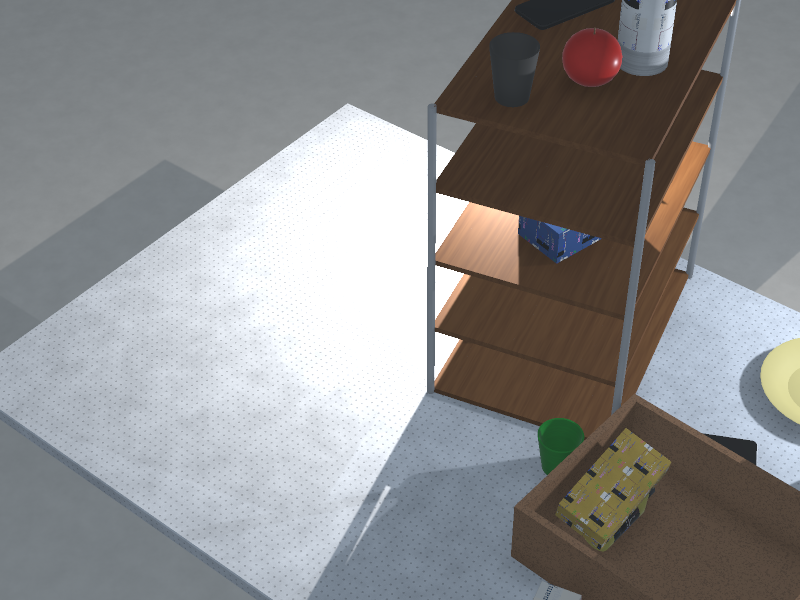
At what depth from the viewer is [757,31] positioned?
471.3 cm

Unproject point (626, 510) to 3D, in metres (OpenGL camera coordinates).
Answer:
(0.334, -0.310, -2.070)

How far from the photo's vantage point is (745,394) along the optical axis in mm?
2363

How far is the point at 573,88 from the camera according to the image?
2.00 m

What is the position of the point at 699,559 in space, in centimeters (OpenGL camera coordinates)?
(45.1, -39.0, -211.4)

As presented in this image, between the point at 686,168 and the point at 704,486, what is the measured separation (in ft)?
1.74

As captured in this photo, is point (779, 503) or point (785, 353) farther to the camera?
point (785, 353)

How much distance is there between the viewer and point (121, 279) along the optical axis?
2591 millimetres

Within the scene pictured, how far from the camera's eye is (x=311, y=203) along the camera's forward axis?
9.011ft

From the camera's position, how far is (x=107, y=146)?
428.5cm

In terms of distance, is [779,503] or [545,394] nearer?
[779,503]

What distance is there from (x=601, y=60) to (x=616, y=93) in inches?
2.51

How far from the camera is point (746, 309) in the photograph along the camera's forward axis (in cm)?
251.4

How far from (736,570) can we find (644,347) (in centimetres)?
47.1

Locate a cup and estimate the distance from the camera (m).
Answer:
[557, 441], 2.252 m

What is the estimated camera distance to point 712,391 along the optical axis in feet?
7.77

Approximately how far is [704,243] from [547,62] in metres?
1.99

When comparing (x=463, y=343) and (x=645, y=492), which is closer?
(x=645, y=492)
